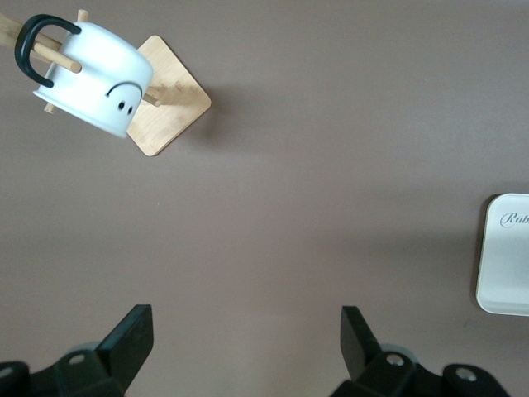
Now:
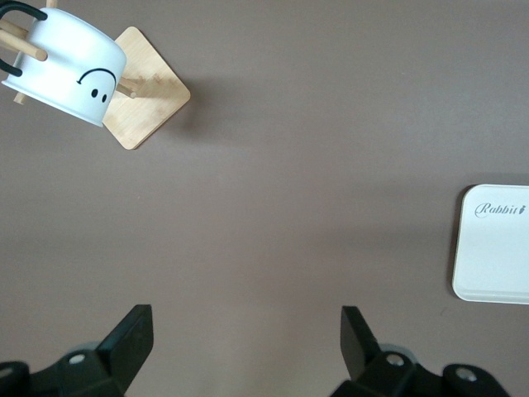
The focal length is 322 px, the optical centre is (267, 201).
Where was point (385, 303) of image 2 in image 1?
[406, 313]
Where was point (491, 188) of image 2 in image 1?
[518, 198]
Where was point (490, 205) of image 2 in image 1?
[516, 215]
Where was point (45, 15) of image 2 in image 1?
[79, 29]
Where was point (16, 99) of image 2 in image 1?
[46, 109]
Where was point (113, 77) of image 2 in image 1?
[140, 89]
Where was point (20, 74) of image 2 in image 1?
[51, 85]
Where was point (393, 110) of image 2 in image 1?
[416, 117]
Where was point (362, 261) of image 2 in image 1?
[382, 270]
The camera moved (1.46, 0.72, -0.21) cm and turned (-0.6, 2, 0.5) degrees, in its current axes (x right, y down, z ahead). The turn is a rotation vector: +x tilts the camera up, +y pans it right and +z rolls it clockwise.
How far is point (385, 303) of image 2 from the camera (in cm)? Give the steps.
In image 1: (406, 313)
Lens distortion: small
With the camera's turn undone = (406, 313) rotated by (0.6, -2, -0.5) degrees = (393, 307)
Shift in x = 393 − 385 = 8 px, too small to triangulate
Depth by eye ≈ 61.8 cm
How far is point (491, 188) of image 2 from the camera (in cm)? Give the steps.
In image 1: (518, 198)
Lens distortion: small
With the camera's turn undone = (518, 198) rotated by (0.6, -2, -0.5) degrees = (500, 193)
Shift in x = 500 − 491 = 9 px, too small to triangulate
Depth by eye ≈ 57.2 cm
